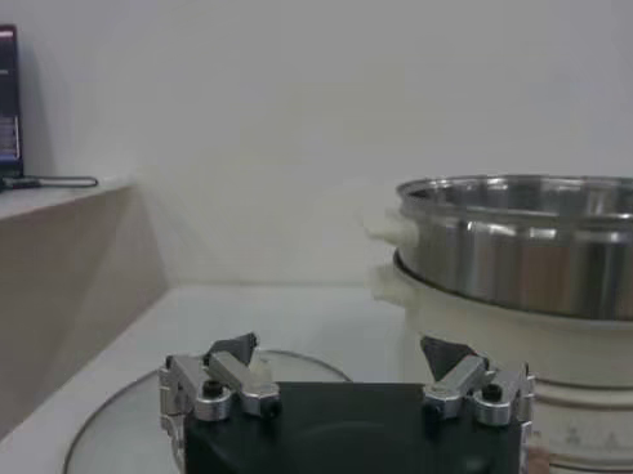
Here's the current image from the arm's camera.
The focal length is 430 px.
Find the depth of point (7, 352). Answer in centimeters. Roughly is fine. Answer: 90 cm
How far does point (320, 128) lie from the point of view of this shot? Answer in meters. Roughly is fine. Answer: 0.74 m
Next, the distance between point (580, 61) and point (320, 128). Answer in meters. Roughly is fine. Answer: 0.43 m
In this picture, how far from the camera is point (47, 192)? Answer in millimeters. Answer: 623 mm
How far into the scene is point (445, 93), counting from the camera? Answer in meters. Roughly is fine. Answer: 0.70 m
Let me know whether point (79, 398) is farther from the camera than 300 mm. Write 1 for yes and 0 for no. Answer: 1
